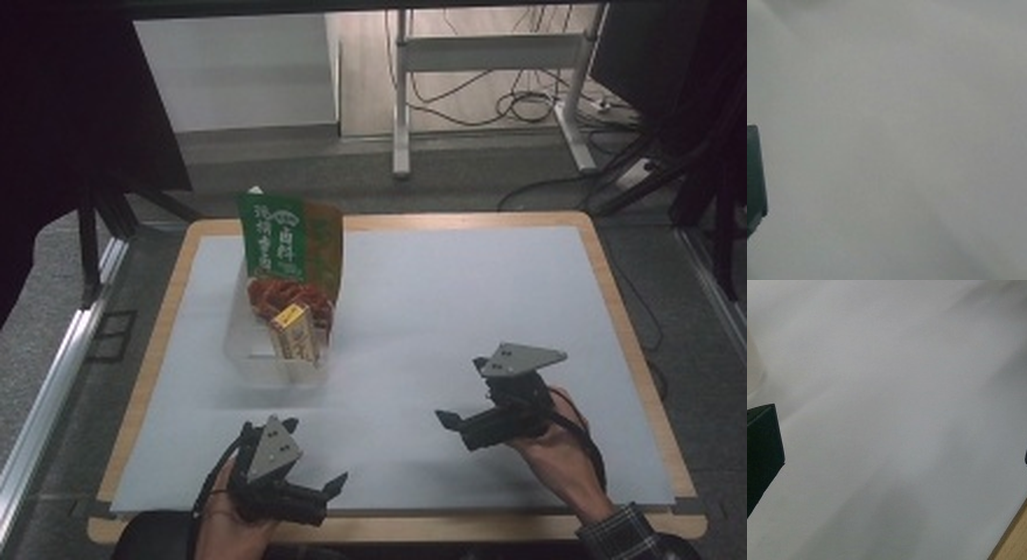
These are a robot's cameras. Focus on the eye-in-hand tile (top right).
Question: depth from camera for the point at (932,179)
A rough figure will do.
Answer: 185mm

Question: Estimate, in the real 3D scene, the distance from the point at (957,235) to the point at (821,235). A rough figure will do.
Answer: 58mm

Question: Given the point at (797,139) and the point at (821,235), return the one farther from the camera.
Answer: The point at (797,139)

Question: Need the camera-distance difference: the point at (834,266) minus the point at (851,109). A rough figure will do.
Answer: -44mm

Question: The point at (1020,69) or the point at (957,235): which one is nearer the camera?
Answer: The point at (957,235)

